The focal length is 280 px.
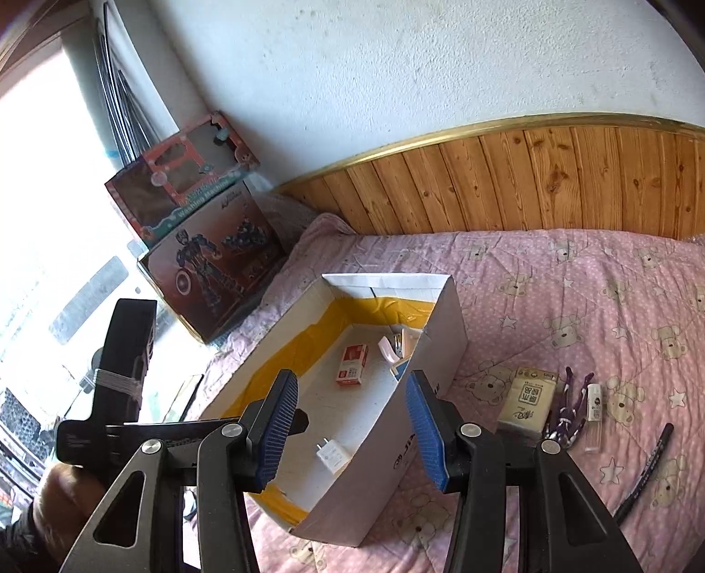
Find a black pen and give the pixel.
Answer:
(647, 469)

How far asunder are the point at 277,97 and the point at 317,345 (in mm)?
673

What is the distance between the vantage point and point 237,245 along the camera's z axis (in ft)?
2.833

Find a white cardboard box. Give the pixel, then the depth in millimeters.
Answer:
(447, 341), 306 millimeters

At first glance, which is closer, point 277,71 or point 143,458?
point 143,458

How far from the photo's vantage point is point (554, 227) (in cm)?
45.7

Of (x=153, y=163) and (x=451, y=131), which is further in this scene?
(x=153, y=163)

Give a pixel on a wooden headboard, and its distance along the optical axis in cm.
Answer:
[557,180], 39.5 cm

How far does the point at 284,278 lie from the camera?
79.2 centimetres

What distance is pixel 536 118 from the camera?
34.8cm

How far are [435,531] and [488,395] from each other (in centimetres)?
17.0

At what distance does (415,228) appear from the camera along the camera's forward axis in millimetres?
698

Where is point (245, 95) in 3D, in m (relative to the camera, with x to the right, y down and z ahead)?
(-0.330, -0.603, 0.689)

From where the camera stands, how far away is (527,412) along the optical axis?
0.748 feet

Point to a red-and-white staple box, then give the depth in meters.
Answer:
(352, 365), 0.417 meters

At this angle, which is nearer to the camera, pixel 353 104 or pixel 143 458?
pixel 143 458

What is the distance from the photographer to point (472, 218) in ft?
1.893

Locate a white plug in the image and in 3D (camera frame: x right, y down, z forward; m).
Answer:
[333, 454], at (-0.022, 0.201, 0.296)

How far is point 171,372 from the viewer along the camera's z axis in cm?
73.4

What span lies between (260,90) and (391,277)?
27.78 inches

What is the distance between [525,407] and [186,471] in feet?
0.972

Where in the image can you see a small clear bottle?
(594, 416)

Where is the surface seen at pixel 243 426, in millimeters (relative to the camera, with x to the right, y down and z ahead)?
(-35, 44, 76)
